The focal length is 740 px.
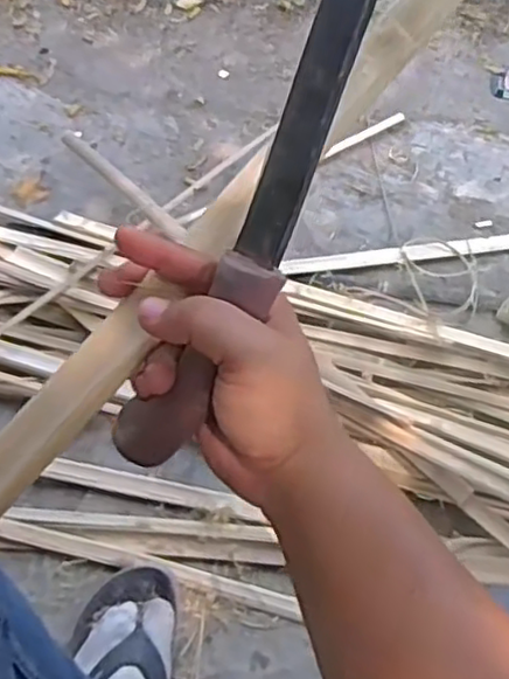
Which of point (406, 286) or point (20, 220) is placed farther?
point (20, 220)

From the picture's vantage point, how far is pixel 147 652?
2.711 ft

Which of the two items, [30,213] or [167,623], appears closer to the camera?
[167,623]

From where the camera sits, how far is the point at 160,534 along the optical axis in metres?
0.923

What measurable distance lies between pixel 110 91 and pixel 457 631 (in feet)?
4.535

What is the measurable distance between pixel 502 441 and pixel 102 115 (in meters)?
0.992

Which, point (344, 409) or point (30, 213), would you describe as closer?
point (344, 409)

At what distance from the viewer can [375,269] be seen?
1107 millimetres

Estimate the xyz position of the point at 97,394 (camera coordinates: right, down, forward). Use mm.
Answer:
(-77, 26, 389)

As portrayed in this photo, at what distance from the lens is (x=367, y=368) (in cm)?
97.7

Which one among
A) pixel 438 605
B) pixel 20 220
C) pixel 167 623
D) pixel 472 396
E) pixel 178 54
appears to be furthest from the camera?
pixel 178 54

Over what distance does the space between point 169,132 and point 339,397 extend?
0.707 meters

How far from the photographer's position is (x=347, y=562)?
1.117 feet

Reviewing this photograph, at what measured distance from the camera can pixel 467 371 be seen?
0.976 meters

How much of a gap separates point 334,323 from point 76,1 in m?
1.085

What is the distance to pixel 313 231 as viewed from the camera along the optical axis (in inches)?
46.96

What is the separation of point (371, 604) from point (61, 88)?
1.423m

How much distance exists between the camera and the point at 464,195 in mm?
1202

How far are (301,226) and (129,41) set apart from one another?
26.89 inches

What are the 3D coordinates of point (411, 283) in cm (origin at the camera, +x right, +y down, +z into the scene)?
(23.7, -8.5, 108.8)

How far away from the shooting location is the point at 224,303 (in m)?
0.353

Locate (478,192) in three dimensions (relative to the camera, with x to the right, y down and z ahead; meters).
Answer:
(0.382, -0.251, 1.205)

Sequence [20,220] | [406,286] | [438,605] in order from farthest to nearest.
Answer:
1. [20,220]
2. [406,286]
3. [438,605]
